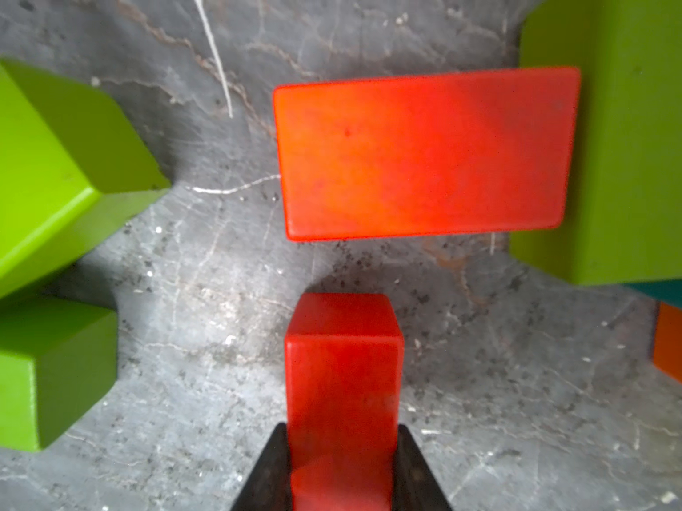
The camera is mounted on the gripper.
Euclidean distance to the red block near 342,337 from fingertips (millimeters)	42
